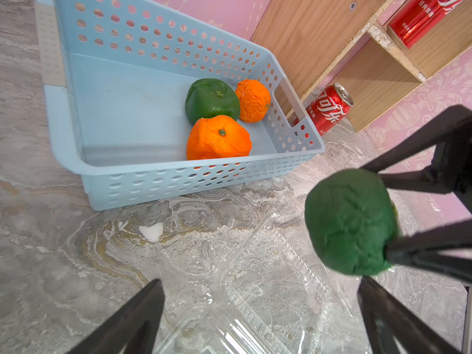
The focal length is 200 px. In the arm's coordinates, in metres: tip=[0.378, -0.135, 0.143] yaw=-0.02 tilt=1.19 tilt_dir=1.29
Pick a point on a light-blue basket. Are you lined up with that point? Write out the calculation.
Light-blue basket: pixel (125, 53)
Going straight down, the gripper lands at: (184, 308)
Error right in the picture ≈ -0.142 m
Error up in the picture ≈ 0.256 m
Picture right, in the arm's axes = (cos(yaw), sin(yaw)) = (cos(-0.02), sin(-0.02)) = (1.000, -0.020)
Picture up, in the arm's axes = (-sin(yaw), cos(yaw)) = (0.020, 1.000)
Move = error right × picture right + error up × picture up = -0.142 × (1.000, -0.020) + 0.256 × (0.020, 1.000) = (-0.137, 0.259) m
Goal = tip + move = (0.378, -0.135) + (-0.137, 0.259) = (0.241, 0.124) m
Distance to move = √((-0.137)² + 0.259²) = 0.293 m
Lined up (within 0.02 m)? 0.293 ≥ 0.02, so no
